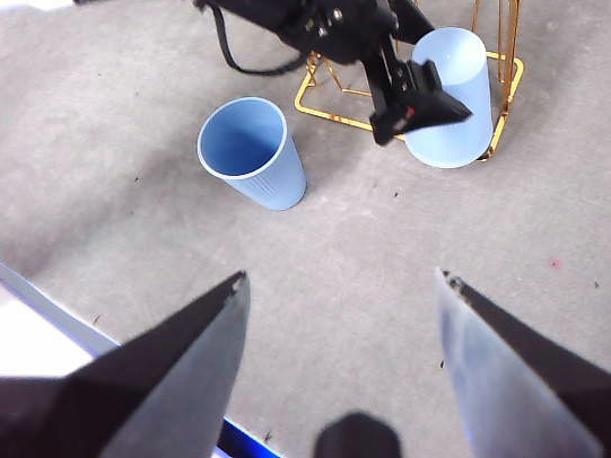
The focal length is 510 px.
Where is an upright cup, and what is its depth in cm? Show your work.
Position in the image: (251, 151)
Opposite edges: (208, 117), (305, 178)
Size in the image = √((305 − 208)² + (178 − 117)²) = 115 px
Actual size ≈ 10.9 cm
Distance from the camera = focal length × actual size / size in the image = 510 × 10.9 / 115 = 48.3 cm
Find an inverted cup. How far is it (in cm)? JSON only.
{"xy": [470, 134], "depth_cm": 42.9}
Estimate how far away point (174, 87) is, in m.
0.630
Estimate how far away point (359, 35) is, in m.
0.323
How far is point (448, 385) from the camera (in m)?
0.431
